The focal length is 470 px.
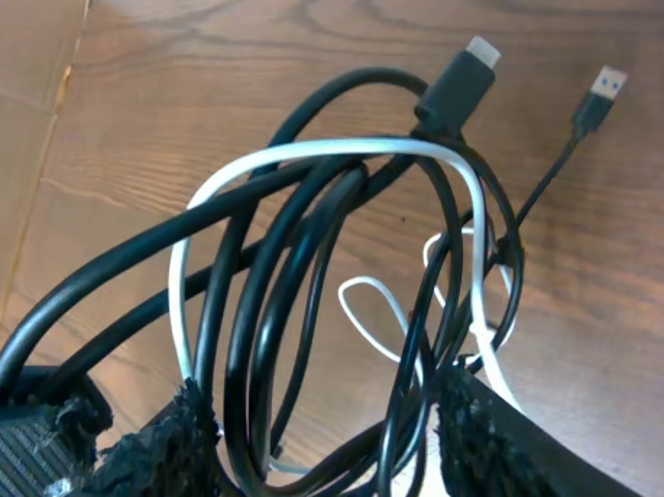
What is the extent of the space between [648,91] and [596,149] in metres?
0.046

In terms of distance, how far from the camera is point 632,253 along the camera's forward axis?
0.992ft

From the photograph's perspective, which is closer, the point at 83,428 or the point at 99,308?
the point at 83,428

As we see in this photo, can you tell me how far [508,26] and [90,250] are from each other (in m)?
0.590

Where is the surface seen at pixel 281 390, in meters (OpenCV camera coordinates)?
(-0.047, 0.132, 0.431)

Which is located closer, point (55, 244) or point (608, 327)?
point (608, 327)

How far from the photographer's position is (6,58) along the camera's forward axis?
0.725 metres

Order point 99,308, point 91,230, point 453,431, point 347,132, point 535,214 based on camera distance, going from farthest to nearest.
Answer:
point 91,230, point 99,308, point 347,132, point 535,214, point 453,431

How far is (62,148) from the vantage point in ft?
2.499

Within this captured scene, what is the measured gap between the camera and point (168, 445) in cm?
7.5

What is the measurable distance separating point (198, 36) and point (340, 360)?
45.7 centimetres

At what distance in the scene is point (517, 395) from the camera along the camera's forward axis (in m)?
0.325

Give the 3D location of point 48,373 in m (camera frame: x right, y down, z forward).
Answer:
(-0.059, 0.026, 0.094)

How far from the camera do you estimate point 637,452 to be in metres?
0.284

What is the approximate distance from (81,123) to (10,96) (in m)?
0.131

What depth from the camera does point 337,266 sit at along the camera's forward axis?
0.421 m

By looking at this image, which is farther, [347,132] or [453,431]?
[347,132]

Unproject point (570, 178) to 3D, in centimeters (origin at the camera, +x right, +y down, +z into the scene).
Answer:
(16.3, -4.8, 33.0)

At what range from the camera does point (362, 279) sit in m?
0.400

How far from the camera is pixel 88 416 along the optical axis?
0.301ft

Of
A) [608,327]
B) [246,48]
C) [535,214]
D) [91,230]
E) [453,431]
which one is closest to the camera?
[453,431]

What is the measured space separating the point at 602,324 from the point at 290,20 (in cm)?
42.1

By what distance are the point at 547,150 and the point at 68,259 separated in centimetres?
65.9
